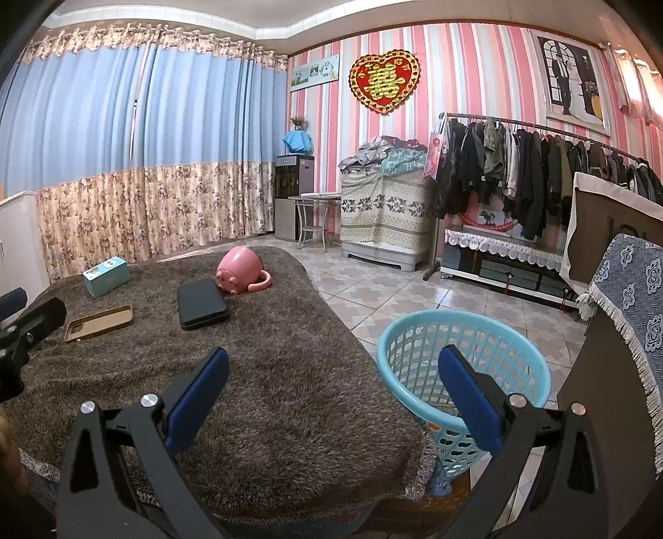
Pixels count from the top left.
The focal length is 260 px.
- Farther one, point [360, 140] or point [321, 343]? Use a full sentence.
- Of point [360, 140] and point [321, 343], the one with the larger depth is point [360, 140].
- Farther one, point [511, 180] or point [293, 53]? Use a full sentence.
- Of point [511, 180] and point [293, 53], the one with the larger depth is point [293, 53].
- Farther one, point [317, 107] or point [272, 424]? Use a full sentence.
- Of point [317, 107] and point [272, 424], the one with the larger depth is point [317, 107].
- So how far away from us is point [200, 212] in this picture? Use a full sentence.
- The depth of point [200, 212] is 242 centimeters.
- Straight-line distance, point [360, 140] to point [200, 212]? Tell me briefly.
- Straight-line distance, point [360, 140] to point [200, 212]: 187 centimeters.
- Point [511, 180] to point [321, 343], how far? Use a full sentence.
- The real-world distance between point [511, 180] and point [321, 343] is approximately 173 centimeters.
- How far off is point [317, 107] from point [272, 424]? Use a full sentence.
- The Euclidean distance from point [272, 424] to point [317, 107] measures 321 centimeters.
